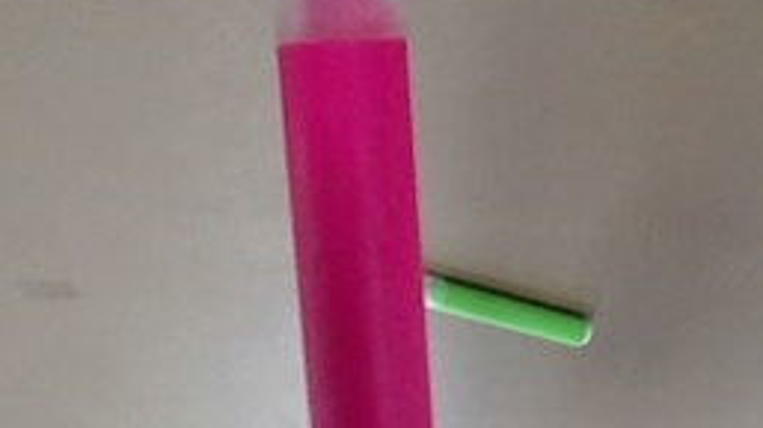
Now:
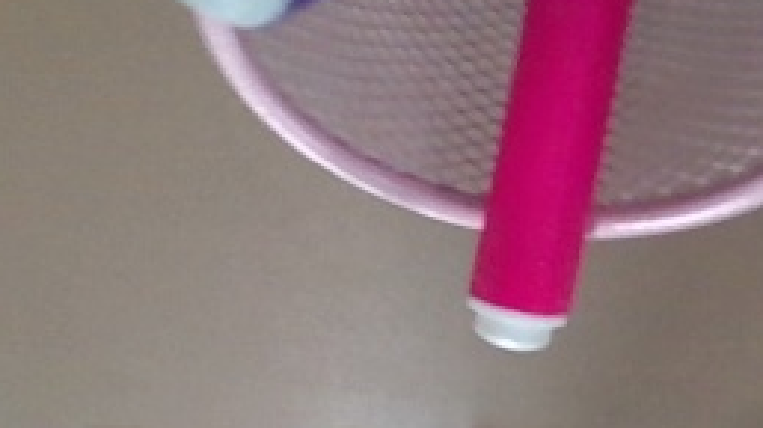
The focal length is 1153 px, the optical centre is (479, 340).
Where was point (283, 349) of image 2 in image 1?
[187, 174]
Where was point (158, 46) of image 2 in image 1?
out of view
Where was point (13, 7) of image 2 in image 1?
out of view
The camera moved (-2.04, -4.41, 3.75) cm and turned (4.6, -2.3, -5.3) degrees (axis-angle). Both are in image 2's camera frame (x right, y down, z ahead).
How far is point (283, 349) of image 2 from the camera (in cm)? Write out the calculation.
In image 1: (187, 174)
Lens distortion: small
Corrected for the turn = (187, 174) rotated by (-4.6, 2.3, 5.3) degrees = (250, 245)
Parallax in y = 245 − 349 = -104 px
Pixels from centre = 245 − 340 = -95 px
Depth = (focal length × move down − pixels from centre × move ahead) / parallax = (1153 × (-4.41) − (-95) × 3.75) / (-104) = (-5084.73 − (-356.25)) / (-104) = -4728.48 / (-104) = 45.5 cm
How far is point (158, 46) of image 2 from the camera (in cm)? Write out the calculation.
In image 1: out of view, so can't triangulate
Depth by eye ≈ 29.8 cm
